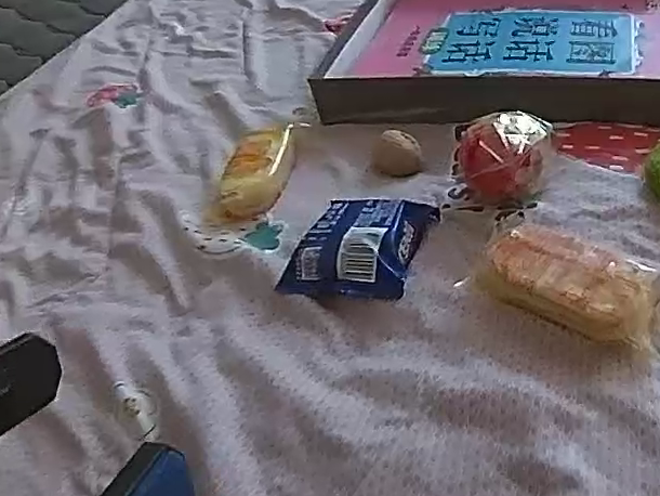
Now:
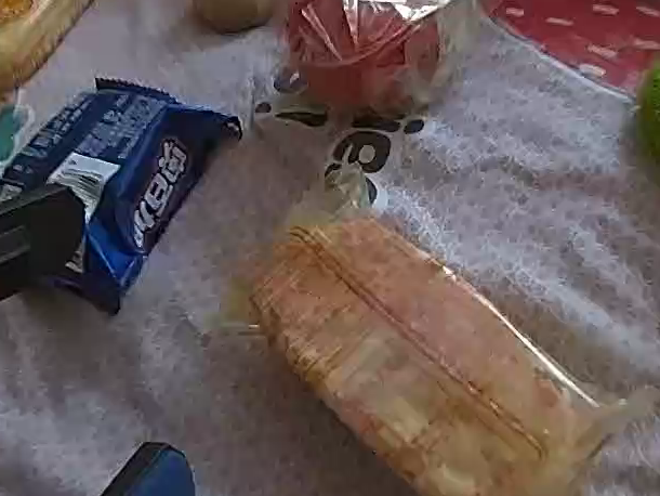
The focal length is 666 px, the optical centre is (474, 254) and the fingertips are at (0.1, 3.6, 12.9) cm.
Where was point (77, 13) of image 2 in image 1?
[289, 171]
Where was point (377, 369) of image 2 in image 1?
[557, 276]
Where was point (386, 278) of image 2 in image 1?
[552, 244]
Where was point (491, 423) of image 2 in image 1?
[613, 282]
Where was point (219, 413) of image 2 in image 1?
[474, 327]
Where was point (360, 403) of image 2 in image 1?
[554, 287]
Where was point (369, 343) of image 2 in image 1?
[551, 267]
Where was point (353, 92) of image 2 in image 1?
[505, 185]
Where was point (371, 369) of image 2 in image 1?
[555, 276]
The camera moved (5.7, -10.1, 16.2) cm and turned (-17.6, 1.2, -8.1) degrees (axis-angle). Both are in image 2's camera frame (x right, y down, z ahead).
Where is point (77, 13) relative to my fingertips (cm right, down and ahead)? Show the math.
In image 1: (289, 171)
Lens distortion: too large to triangulate
Depth by eye ~ 24.0 cm
Right of the camera ~ -17.4 cm
Down from the camera ~ -10.6 cm
Offset = (right, down, depth) - fingertips = (-17.4, -10.6, 24.0) - (0.1, 3.6, 12.9) = (-17.5, -14.2, 11.1) cm
Between the fingers? no
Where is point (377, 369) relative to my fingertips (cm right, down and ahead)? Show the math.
In image 1: (557, 276)
Lens distortion: small
Without the rotation = (557, 276) rotated by (17.6, -1.2, 8.1) degrees = (556, 79)
Disparity in y = 79 - 369 = -290 px
Pixels from centre = 79 - 254 = -175 px
Depth = (focal length * move down - pixels from centre * move ahead) / disparity = (666 * (-10.1) - (-175) * 16.2) / (-290) = (-6726.6 - (-2835)) / (-290) = -3891.6 / (-290) = 13.4 cm
Right of the camera = (x - centre x) * depth / focal length = (377 - 474) * 13.4 / 666 = -2.0 cm
Down from the camera = (y - centre y) * depth / focal length = (369 - 254) * 13.4 / 666 = 2.3 cm
Offset = (right, down, depth) - fingertips = (-2.0, 2.3, 13.4) - (0.1, 3.6, 12.9) = (-2.1, -1.3, 0.5) cm
Between the fingers? maybe
